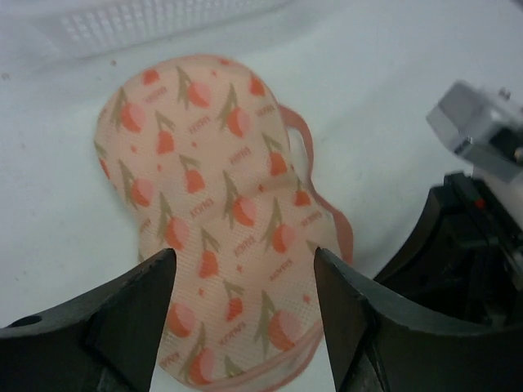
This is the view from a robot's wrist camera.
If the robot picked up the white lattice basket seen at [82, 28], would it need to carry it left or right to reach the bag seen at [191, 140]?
Right
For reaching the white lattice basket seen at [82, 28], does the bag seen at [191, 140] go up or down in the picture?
Up
